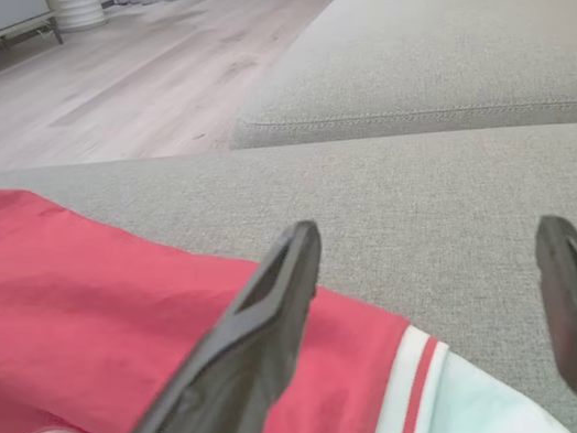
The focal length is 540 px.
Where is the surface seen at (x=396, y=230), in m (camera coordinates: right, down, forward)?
(0.059, 0.008, 0.294)

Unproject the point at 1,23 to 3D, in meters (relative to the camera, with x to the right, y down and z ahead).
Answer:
(-1.241, -0.856, 2.691)

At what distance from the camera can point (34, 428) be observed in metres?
0.231

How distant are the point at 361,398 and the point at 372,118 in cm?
44.2

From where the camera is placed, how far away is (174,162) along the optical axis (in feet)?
1.523

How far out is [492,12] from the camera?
29.14 inches

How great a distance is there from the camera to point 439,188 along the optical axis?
0.325 m

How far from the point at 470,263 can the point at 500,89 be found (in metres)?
0.358

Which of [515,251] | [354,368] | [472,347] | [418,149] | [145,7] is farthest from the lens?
[145,7]

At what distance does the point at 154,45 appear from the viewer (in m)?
2.679

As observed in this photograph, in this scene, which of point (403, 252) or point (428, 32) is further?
point (428, 32)

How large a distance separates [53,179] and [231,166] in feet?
0.480

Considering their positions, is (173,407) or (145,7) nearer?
(173,407)

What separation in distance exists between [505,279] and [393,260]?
0.189 ft

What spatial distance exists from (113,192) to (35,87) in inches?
84.10

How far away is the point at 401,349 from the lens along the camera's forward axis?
19.2cm

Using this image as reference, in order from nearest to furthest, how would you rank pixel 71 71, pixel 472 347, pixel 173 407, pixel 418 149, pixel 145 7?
pixel 173 407
pixel 472 347
pixel 418 149
pixel 71 71
pixel 145 7

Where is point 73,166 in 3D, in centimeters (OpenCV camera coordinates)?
(-17.1, -4.1, 49.5)

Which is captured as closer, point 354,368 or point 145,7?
point 354,368

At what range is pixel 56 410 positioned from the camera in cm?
22.3

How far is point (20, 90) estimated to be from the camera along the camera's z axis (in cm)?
233.9

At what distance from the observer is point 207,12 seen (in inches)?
126.93

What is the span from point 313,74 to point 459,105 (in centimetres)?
19.6
